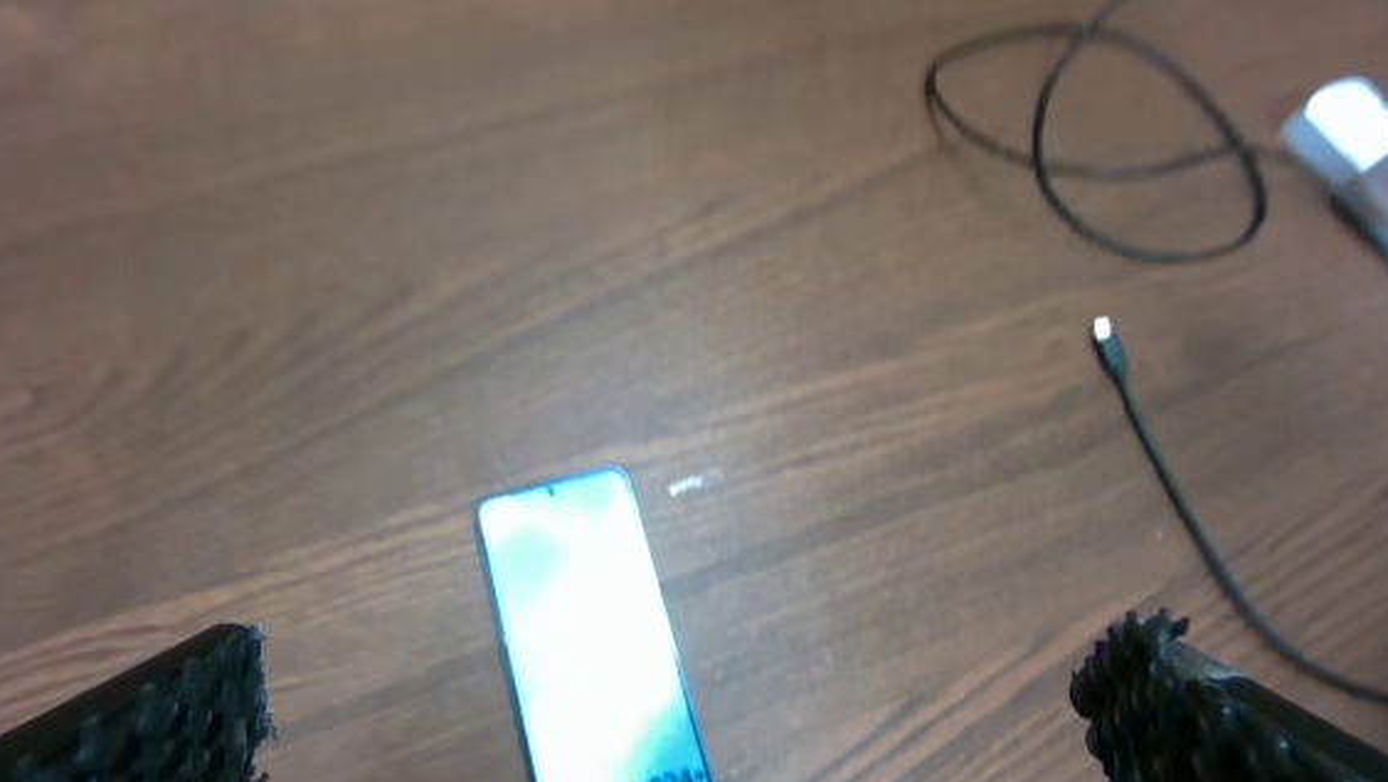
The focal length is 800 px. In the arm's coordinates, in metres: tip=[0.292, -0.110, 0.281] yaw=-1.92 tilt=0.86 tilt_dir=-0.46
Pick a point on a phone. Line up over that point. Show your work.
Phone: at (617, 765)
Going straight down, the gripper lands at: (568, 706)
Error right in the picture ≈ 0.022 m
Error up in the picture ≈ -0.024 m
Picture right, in the arm's axes = (cos(yaw), sin(yaw)) = (cos(-1.92), sin(-1.92)) = (-0.342, -0.940)
Picture up, in the arm's axes = (-sin(yaw), cos(yaw)) = (0.940, -0.342)
Move = error right × picture right + error up × picture up = 0.022 × (-0.342, -0.940) + (-0.024) × (0.940, -0.342) = (-0.030, -0.012) m
Goal = tip + move = (0.292, -0.110) + (-0.030, -0.012) = (0.262, -0.122) m
Length of the move = √((-0.030)² + (-0.012)²) = 0.032 m
Already lined up (within 0.02 m)? 0.032 ≥ 0.02, so no
